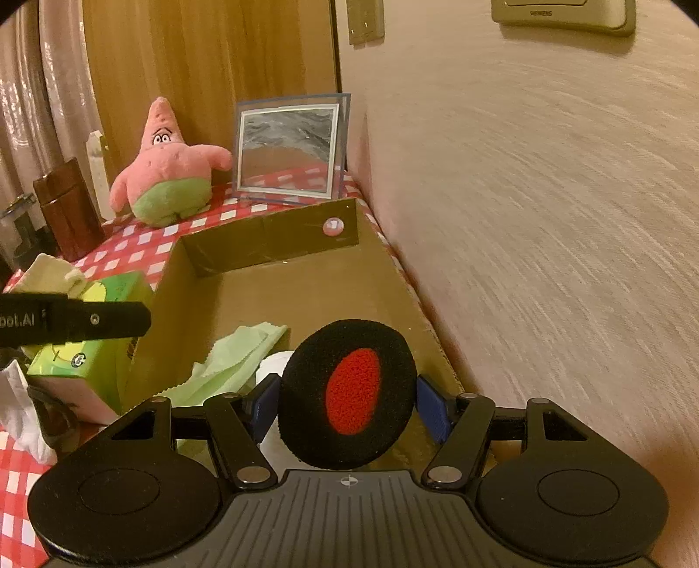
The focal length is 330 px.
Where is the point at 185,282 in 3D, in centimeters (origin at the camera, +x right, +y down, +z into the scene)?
(-18.5, -2.2, 33.7)

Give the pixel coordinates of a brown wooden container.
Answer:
(70, 210)

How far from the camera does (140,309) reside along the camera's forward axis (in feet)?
0.433

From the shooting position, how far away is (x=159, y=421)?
0.245 ft

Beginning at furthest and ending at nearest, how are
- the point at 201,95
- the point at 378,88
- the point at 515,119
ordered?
the point at 201,95, the point at 378,88, the point at 515,119

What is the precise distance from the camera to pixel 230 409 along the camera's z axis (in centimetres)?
9.5

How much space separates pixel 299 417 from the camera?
5.66 inches

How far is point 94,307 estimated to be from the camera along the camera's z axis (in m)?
0.106

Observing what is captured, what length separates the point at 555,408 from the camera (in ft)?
0.279

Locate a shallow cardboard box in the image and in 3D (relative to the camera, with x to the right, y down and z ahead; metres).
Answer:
(306,289), at (-0.047, -0.014, 0.354)

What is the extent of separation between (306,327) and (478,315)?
0.162m

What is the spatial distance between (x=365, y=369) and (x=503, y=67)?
175mm

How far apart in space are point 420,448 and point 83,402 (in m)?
0.283

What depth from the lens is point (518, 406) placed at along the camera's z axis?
0.177 m

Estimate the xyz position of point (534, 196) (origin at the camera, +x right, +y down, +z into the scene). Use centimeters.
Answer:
(8.9, -5.1, 13.5)

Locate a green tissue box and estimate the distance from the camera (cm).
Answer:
(88, 350), 19.5 cm

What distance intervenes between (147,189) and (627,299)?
610 millimetres

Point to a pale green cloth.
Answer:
(232,363)

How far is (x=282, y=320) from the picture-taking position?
320mm

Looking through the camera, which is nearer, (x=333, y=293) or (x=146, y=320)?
(x=146, y=320)

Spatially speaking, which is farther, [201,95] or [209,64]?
[201,95]
